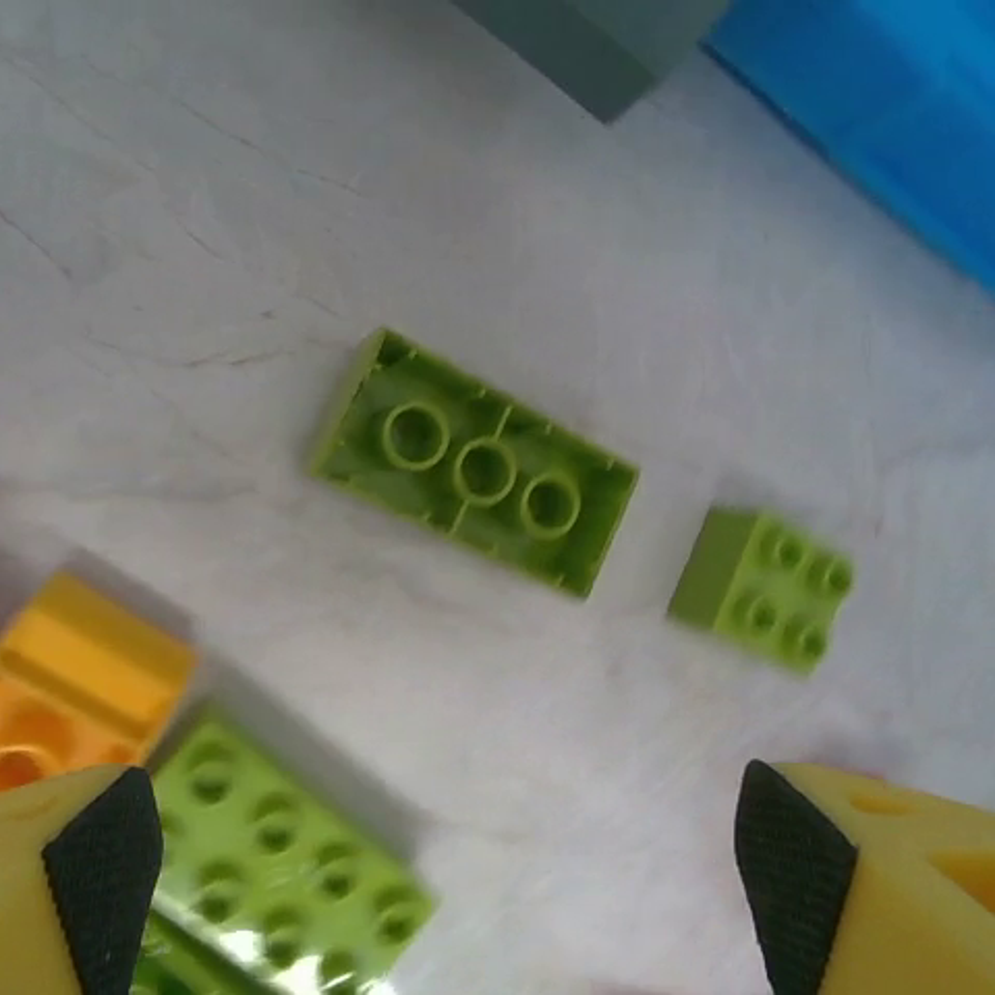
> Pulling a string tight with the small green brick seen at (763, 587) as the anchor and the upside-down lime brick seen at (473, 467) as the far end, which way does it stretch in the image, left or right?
left
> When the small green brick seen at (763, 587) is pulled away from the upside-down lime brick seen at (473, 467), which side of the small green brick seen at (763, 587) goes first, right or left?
right
